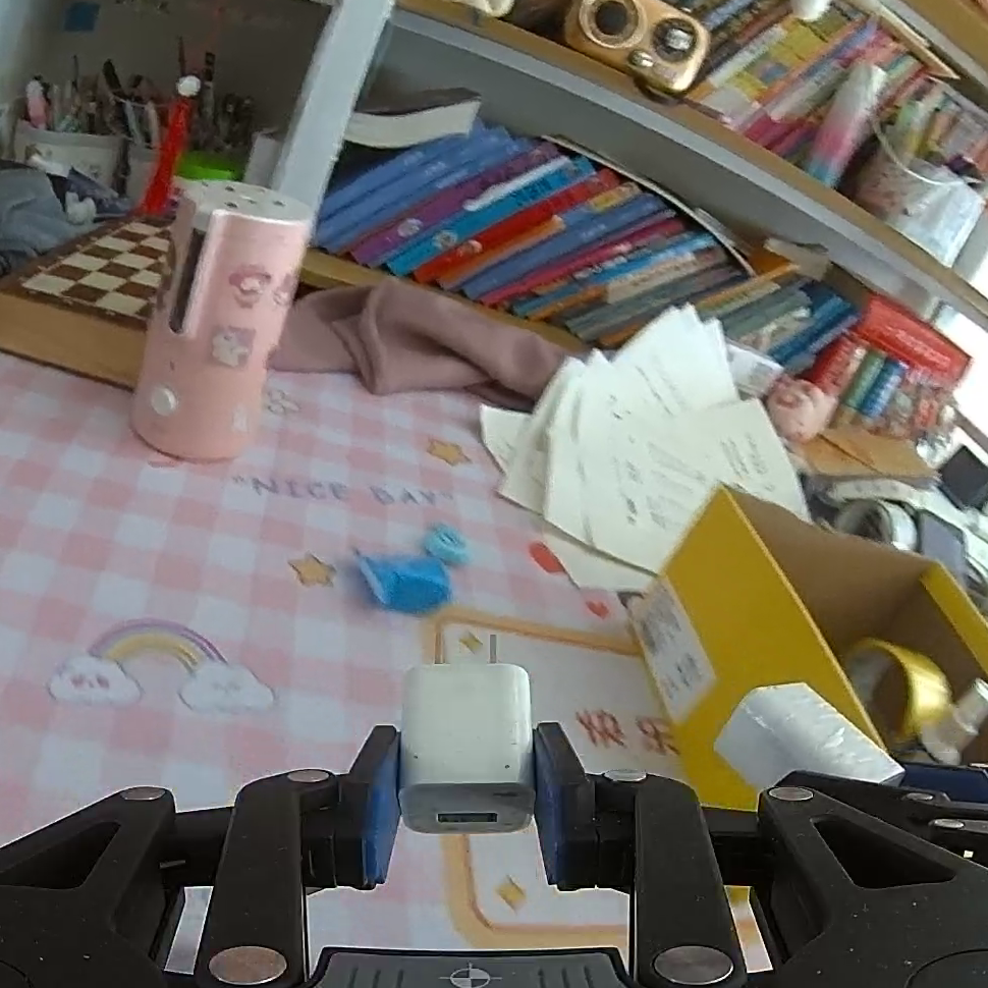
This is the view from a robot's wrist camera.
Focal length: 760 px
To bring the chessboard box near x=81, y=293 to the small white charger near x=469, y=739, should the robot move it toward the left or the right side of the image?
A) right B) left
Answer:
A
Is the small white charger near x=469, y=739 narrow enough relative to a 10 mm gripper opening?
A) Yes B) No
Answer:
B
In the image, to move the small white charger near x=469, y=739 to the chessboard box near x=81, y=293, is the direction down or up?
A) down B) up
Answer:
B
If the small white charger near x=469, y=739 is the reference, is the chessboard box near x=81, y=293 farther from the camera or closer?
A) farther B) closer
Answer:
A
